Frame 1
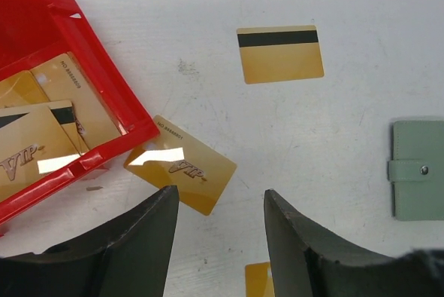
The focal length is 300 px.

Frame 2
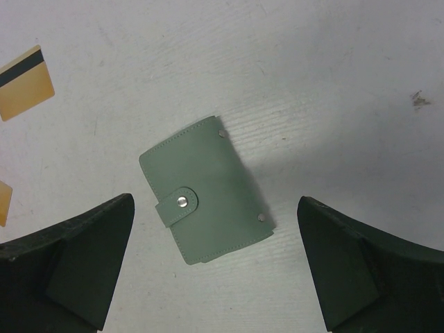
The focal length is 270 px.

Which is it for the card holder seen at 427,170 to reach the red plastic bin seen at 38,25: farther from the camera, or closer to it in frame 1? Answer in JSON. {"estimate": "closer"}
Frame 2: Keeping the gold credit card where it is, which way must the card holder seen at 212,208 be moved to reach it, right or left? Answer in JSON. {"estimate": "left"}
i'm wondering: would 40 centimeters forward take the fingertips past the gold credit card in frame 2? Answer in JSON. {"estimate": true}
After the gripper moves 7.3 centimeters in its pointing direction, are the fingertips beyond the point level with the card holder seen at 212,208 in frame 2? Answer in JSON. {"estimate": true}
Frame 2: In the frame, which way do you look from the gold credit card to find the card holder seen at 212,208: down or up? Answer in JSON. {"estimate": "down"}
